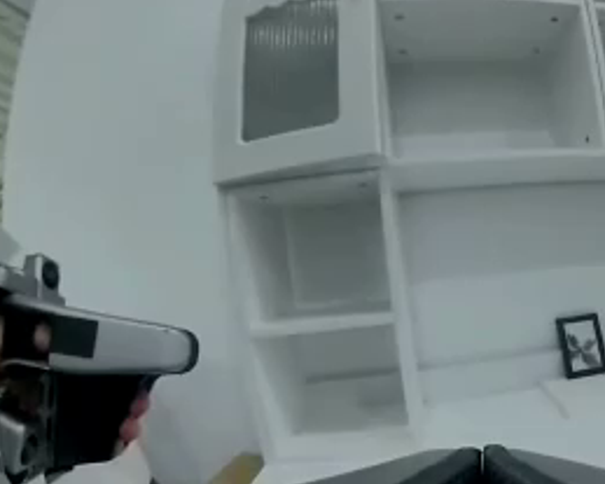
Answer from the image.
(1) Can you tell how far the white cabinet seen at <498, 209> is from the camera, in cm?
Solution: 75.6 centimeters or so.
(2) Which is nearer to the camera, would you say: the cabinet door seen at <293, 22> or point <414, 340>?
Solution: The cabinet door seen at <293, 22> is nearer the lens.
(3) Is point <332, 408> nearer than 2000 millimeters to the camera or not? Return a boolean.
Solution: true
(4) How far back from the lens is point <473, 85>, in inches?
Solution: 30.5 inches or so.
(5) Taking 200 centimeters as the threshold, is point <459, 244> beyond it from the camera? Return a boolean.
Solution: false
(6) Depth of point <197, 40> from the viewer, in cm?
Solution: I'd estimate 106.3 centimeters.
